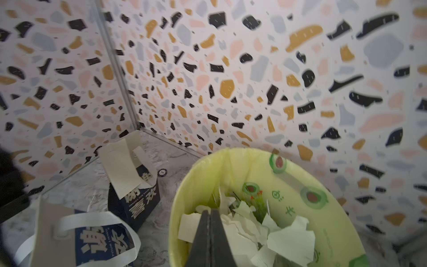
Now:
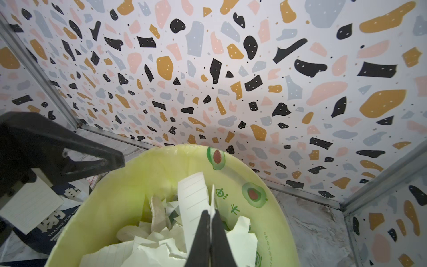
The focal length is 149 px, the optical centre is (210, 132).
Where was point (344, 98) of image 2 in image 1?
[400, 129]
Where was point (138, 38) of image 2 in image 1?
[210, 65]
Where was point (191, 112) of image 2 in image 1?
[240, 127]
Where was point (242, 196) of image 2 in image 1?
[300, 198]
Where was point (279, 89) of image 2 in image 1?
[331, 115]
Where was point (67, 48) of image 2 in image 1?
[151, 68]
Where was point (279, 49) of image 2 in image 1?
[335, 81]
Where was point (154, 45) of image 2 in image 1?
[222, 71]
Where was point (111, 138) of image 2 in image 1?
[163, 141]
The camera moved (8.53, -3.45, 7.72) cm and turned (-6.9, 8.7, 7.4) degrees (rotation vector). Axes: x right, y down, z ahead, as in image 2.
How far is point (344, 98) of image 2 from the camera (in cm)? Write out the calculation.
Same point in image 1: (400, 129)
Lens distortion: small
Without the rotation = (400, 129) rotated by (6.9, -8.7, -7.4) degrees = (350, 93)
Shift in x = 350 − 344 = 6 px, too small to triangulate
Depth ≈ 31.8 cm
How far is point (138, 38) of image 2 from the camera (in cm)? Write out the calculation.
Same point in image 1: (210, 65)
Lens distortion: small, but non-square pixels can throw off triangulation
Depth ≈ 39.1 cm
